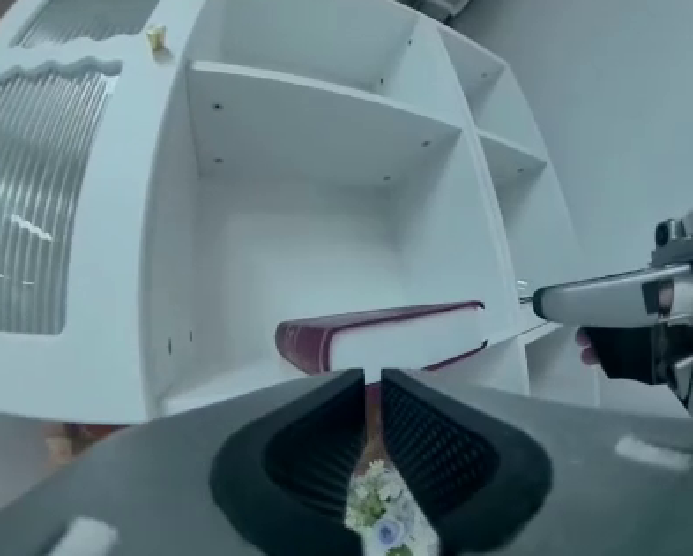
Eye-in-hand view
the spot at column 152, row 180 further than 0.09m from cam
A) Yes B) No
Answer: A
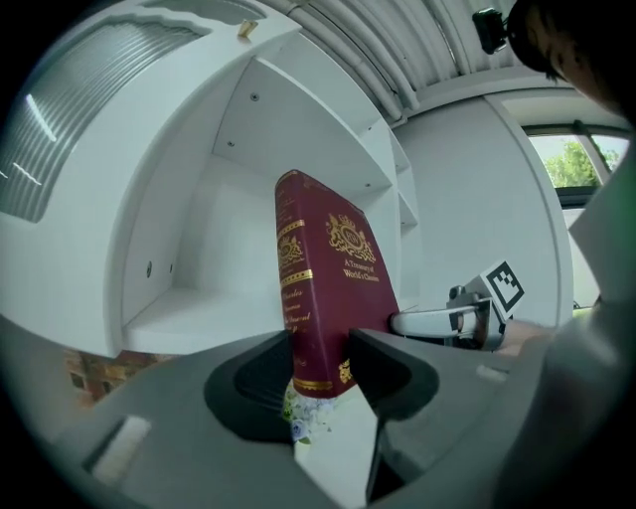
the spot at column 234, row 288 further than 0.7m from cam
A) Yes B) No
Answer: B
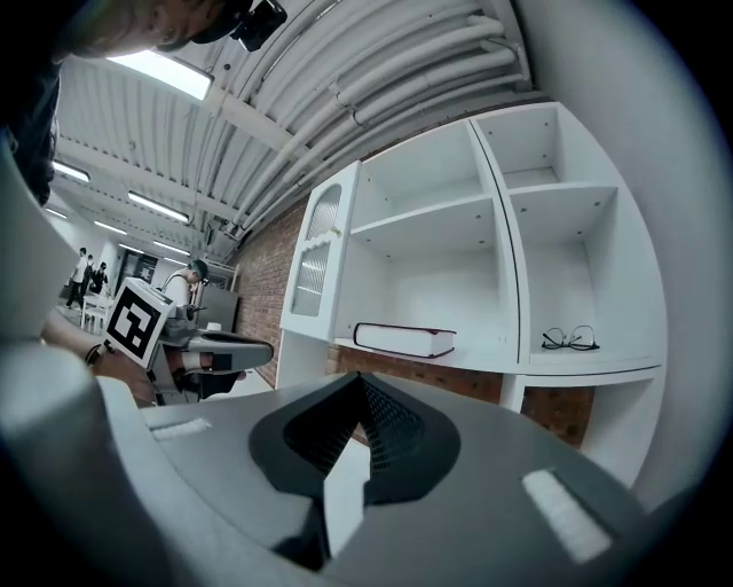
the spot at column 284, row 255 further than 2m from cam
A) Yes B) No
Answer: B
